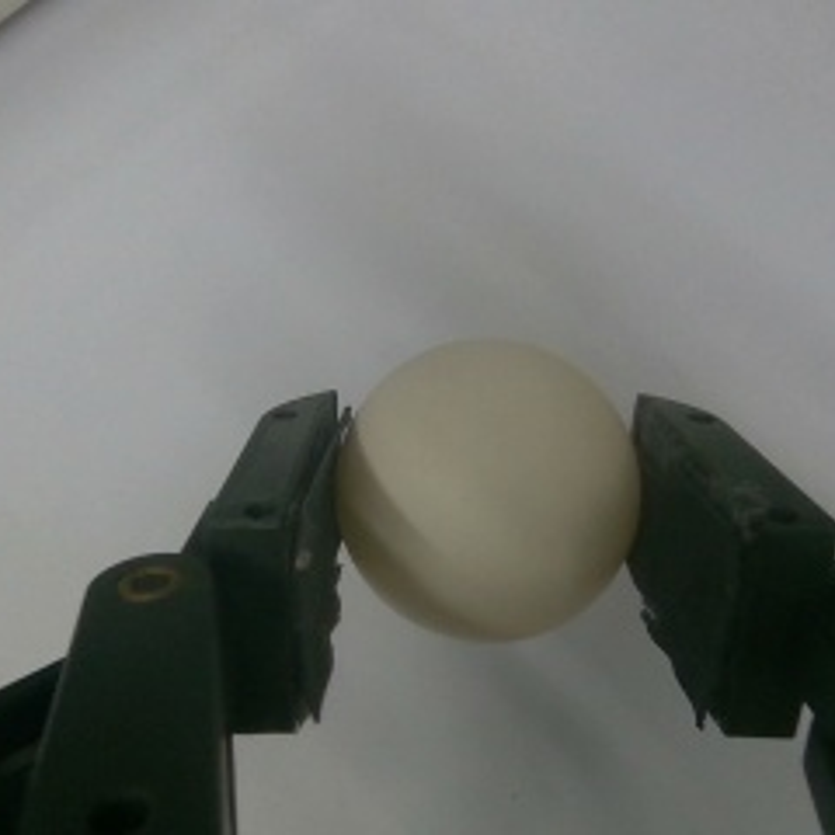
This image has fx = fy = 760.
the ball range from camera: 0.089 m
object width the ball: 0.037 m
